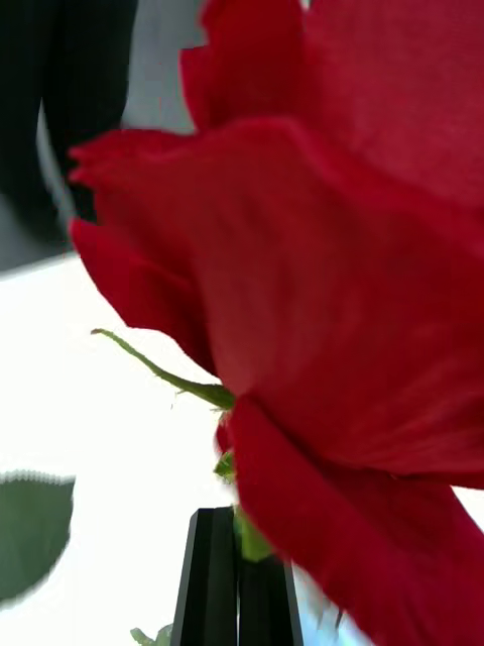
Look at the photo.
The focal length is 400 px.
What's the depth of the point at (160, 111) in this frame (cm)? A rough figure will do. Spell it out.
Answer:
one hundred eighty-one centimetres
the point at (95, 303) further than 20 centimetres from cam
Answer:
yes
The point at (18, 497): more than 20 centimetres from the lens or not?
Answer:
yes
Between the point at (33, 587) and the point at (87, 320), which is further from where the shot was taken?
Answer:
the point at (87, 320)
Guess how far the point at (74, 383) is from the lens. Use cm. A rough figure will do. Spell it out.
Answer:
thirty-six centimetres
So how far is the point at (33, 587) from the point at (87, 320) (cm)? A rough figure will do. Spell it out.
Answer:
twenty-three centimetres
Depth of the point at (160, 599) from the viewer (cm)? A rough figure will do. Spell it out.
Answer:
thirty-one centimetres
